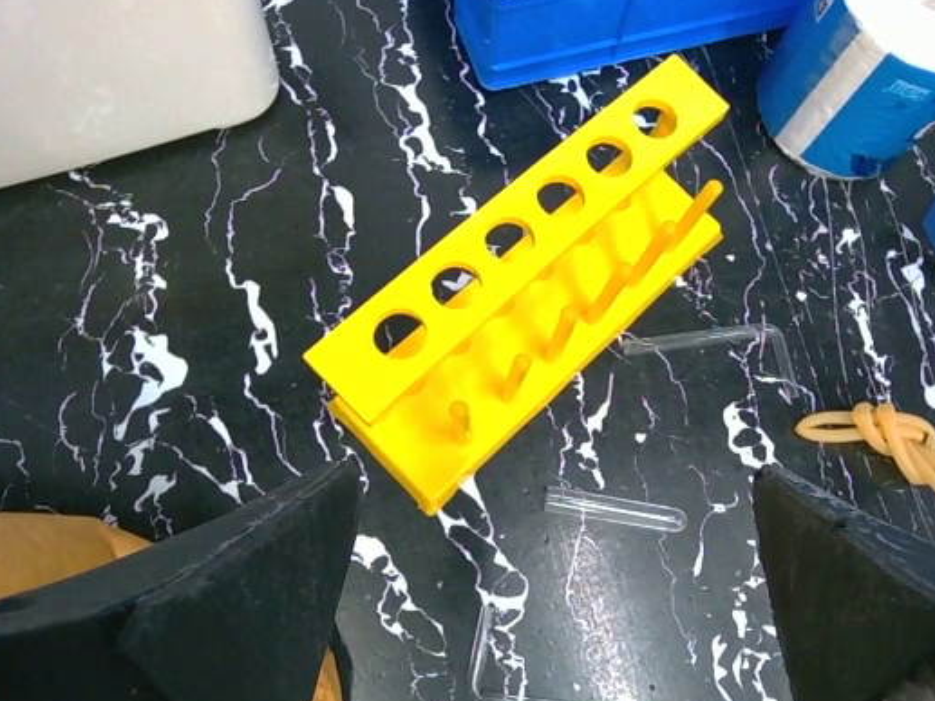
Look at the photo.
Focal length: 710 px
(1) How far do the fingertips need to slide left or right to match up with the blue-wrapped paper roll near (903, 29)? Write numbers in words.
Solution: Right by seventeen centimetres
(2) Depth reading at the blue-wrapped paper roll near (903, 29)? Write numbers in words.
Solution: Thirty-five centimetres
